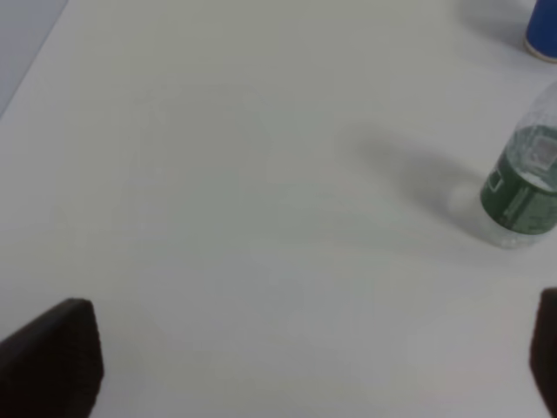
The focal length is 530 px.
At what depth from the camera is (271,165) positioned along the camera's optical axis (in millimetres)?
407

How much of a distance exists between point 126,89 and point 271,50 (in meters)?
0.138

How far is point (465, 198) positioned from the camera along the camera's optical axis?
0.395 metres

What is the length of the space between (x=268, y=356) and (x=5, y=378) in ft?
0.754

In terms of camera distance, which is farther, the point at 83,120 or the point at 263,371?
the point at 83,120

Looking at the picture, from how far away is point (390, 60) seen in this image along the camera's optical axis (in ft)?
1.608

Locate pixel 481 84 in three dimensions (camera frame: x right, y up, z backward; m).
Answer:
(0.176, 0.114, -0.472)

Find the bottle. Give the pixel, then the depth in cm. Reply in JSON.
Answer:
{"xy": [522, 186], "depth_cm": 31.8}

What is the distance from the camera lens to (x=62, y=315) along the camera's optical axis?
0.112 metres

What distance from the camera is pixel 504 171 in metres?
0.332

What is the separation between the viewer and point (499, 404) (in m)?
0.302

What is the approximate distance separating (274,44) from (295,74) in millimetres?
48

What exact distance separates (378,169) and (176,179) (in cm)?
15.4

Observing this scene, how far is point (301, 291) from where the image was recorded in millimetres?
340

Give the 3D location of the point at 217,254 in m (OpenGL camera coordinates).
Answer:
(-0.045, -0.028, -0.354)

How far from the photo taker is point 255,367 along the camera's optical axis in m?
0.307
